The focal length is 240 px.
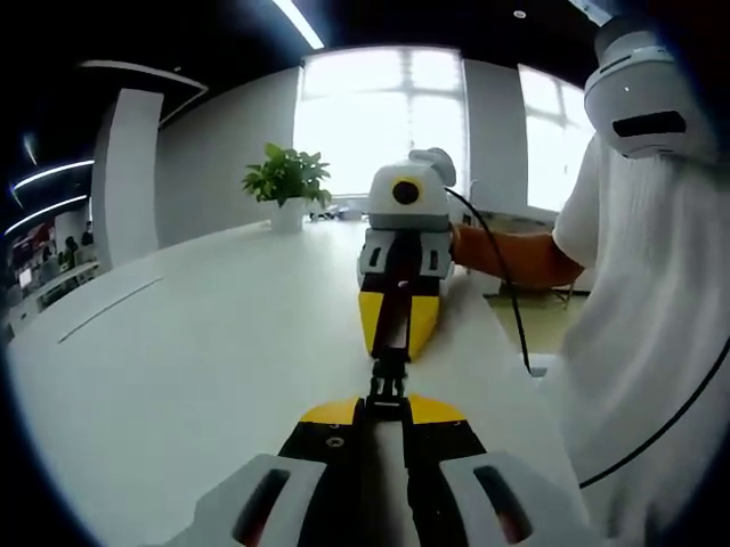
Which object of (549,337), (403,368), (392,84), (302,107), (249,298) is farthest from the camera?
(302,107)

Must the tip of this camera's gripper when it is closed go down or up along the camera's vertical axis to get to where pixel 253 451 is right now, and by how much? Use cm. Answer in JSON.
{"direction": "down", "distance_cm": 3.2}

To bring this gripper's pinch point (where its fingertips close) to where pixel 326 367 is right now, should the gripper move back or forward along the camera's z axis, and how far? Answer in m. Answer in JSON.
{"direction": "forward", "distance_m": 0.035}

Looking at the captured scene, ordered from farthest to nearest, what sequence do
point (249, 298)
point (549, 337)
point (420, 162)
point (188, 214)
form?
point (188, 214) > point (549, 337) > point (249, 298) > point (420, 162)

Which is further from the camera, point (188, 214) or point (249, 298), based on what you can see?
point (188, 214)

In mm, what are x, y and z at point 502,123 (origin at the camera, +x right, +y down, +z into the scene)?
(1266, -1651, 1766)

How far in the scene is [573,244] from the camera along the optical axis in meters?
0.228

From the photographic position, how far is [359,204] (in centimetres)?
221.3

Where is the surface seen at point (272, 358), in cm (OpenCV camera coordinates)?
(-7.9, 5.3, 16.6)

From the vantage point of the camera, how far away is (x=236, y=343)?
7.07 inches

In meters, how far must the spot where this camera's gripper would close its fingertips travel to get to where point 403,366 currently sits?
0.034

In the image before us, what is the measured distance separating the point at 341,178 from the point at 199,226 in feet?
6.329

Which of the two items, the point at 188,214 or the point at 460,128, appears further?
the point at 188,214

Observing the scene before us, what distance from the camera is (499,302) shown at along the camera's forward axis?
7.056 ft

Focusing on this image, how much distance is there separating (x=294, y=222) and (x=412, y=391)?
873 millimetres

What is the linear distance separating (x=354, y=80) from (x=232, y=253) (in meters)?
2.443

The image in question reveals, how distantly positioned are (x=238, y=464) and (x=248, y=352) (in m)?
0.102

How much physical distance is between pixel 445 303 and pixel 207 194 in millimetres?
3123

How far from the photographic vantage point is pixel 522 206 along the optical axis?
2023 mm

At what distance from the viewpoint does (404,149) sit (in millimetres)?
2075

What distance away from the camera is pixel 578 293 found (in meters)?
2.259

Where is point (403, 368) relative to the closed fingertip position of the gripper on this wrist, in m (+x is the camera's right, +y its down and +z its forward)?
(0.020, 0.002, 0.026)

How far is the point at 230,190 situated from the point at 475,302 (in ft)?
9.382

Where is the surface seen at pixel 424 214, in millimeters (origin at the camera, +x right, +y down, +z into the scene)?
(45, -68, 216)

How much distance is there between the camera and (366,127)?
6.628ft

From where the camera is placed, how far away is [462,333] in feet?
0.655

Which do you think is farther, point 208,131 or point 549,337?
point 208,131
